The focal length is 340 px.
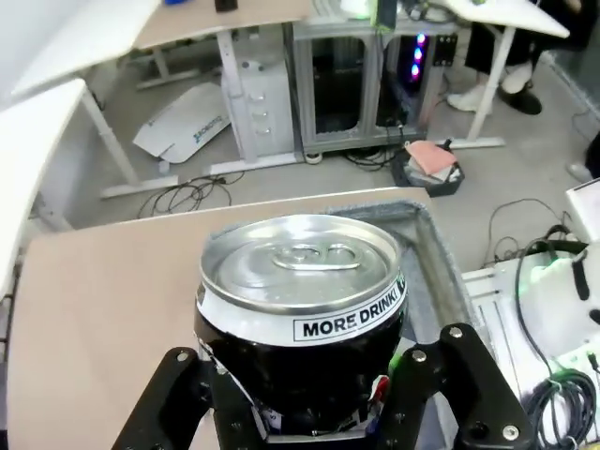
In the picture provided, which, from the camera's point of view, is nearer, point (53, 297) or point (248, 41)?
point (53, 297)

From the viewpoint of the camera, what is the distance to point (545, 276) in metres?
0.426

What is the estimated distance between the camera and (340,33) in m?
1.110

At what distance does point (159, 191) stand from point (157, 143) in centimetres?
32.1

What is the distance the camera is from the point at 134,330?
0.346 metres

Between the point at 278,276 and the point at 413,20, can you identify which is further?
the point at 413,20

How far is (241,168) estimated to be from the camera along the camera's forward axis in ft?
5.371

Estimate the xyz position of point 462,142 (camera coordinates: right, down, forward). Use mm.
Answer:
(870, -470, 1648)

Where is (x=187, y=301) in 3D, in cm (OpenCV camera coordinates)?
(-12.8, 8.0, 36.4)

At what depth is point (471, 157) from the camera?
1612 mm

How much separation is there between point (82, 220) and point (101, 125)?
0.573 m

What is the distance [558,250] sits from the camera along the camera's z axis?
0.454m

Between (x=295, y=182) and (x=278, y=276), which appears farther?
(x=295, y=182)

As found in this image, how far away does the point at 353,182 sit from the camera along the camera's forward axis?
5.126 feet

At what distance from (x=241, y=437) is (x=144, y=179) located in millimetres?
1804

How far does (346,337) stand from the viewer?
9.0 centimetres

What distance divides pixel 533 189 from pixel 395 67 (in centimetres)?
103.0

